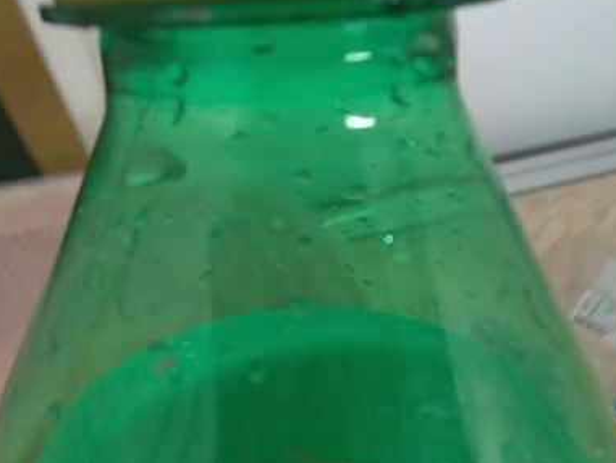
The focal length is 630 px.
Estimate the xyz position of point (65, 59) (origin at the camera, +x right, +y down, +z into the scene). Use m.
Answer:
(-0.199, -0.141, 0.517)

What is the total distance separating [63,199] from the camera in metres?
0.264

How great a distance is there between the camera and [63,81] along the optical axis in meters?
0.532

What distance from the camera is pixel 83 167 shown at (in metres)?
0.607

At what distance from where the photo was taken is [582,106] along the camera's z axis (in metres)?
0.704

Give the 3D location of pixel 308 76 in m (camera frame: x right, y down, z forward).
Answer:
(0.000, -0.014, 0.057)

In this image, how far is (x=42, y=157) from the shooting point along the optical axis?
581 millimetres

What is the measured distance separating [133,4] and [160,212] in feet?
0.063

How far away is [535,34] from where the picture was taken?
2.005ft

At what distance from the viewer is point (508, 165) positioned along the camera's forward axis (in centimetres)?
66.4

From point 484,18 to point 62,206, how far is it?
0.451m

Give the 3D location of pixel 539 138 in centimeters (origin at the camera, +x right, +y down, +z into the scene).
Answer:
(26.3, -10.6, 72.8)

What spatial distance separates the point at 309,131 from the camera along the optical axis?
57 millimetres

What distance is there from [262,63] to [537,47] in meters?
0.633

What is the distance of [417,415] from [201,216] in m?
0.026

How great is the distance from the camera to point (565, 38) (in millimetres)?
624

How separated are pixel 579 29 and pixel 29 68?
1.653 ft

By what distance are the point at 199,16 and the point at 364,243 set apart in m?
0.025
